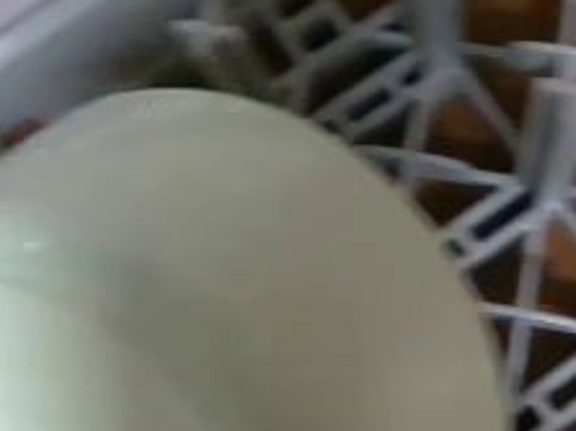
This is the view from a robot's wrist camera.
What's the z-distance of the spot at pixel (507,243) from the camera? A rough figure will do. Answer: ~228 millimeters.
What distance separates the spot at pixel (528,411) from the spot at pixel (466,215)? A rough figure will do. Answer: ~56 millimeters.
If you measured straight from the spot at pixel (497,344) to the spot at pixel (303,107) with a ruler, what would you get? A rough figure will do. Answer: ~89 millimeters.
